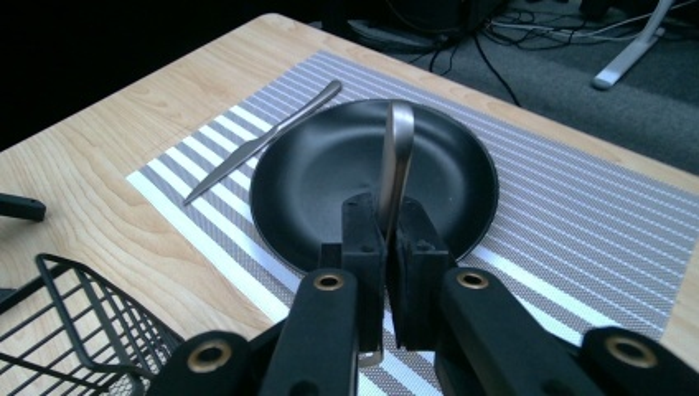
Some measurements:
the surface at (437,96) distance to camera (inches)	16.4
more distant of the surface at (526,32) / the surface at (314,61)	surface at (526,32)
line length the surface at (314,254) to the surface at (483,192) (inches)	5.9
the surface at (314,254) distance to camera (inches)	11.1
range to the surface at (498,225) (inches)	11.8
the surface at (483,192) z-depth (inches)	11.7
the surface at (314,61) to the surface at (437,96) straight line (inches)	7.1
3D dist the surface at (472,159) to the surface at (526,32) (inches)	67.7
